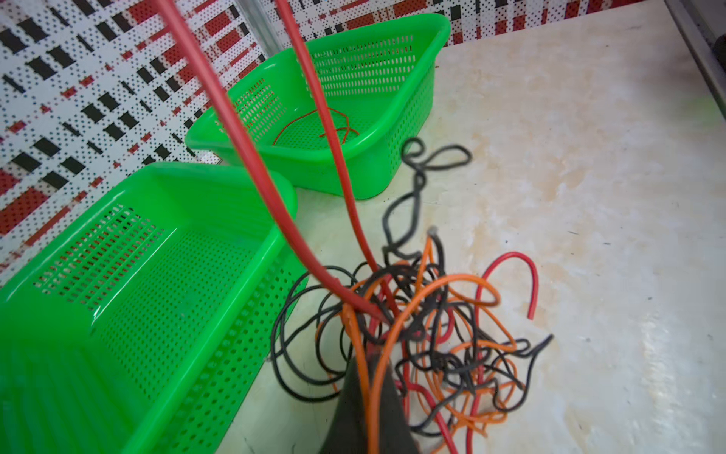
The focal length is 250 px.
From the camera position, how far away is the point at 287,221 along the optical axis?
6.6 cm

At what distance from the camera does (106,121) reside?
1.430 feet

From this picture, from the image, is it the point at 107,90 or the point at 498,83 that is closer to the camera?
the point at 498,83

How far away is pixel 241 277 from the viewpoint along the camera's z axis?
0.172 meters

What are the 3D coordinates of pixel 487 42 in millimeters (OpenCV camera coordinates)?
(209, -294, 440)

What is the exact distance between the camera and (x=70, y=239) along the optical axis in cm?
34.1

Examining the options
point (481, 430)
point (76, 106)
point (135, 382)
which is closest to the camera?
point (481, 430)

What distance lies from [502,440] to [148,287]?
0.451 metres

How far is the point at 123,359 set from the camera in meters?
0.304

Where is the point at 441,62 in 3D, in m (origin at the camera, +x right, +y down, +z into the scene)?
(0.133, -0.269, 0.453)

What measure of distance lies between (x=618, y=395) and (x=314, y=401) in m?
0.202

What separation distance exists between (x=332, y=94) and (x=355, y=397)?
0.510 meters

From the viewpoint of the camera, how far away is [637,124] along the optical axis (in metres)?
0.250

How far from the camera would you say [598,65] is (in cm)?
31.6

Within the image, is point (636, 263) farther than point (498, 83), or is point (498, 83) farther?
point (498, 83)

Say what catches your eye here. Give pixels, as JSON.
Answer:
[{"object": "loose red strand", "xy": [310, 69]}]

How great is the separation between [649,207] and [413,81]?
22.0 cm

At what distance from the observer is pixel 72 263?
1.128 ft
